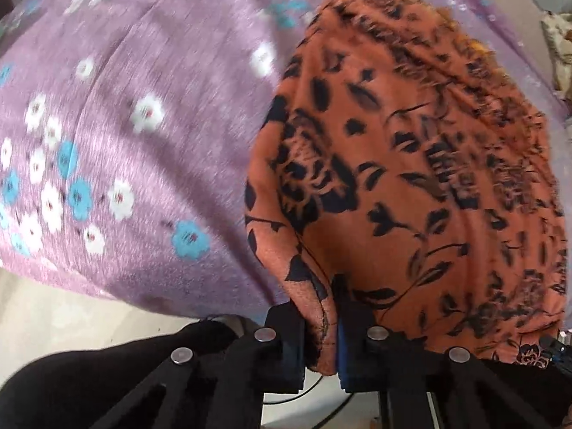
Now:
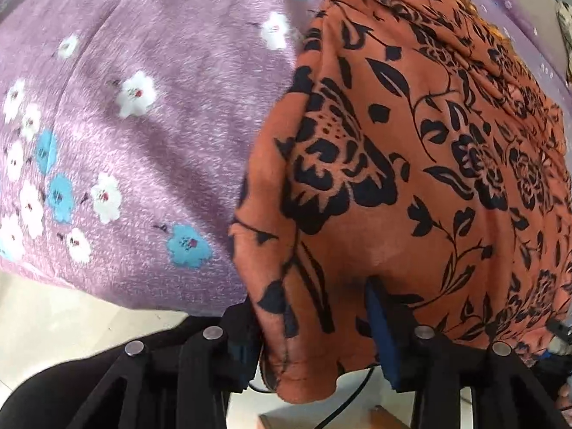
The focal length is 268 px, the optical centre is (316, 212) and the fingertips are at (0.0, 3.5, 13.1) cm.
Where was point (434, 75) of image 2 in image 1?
[407, 92]
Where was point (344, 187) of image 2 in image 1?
[312, 198]
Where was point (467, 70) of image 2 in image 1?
[445, 85]
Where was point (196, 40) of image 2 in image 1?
[197, 67]
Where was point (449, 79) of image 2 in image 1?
[422, 95]
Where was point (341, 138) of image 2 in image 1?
[309, 160]
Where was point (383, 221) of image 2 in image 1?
[347, 225]
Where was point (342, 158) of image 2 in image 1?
[309, 175]
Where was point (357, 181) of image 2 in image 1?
[323, 193]
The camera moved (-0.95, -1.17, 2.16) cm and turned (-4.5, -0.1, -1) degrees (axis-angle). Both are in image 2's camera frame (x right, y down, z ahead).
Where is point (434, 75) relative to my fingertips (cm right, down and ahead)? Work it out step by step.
Same point in image 1: (407, 92)
Lens distortion: too large to triangulate
Depth by eye ≈ 15.5 cm
Right of the camera ≈ 8.2 cm
Down from the camera ≈ -9.5 cm
From the fingertips = (right, down, depth) − fingertips = (8.2, -9.5, 15.5) − (0.0, 3.5, 13.1) = (8.2, -13.0, 2.4) cm
Between the fingers? no
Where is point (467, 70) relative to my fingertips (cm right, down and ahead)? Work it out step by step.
Same point in image 1: (445, 85)
Lens distortion: too large to triangulate
Depth by eye ≈ 20.6 cm
Right of the camera ≈ 15.0 cm
Down from the camera ≈ -14.0 cm
From the fingertips = (right, down, depth) − fingertips = (15.0, -14.0, 20.6) − (0.0, 3.5, 13.1) = (15.0, -17.5, 7.5) cm
Between the fingers? no
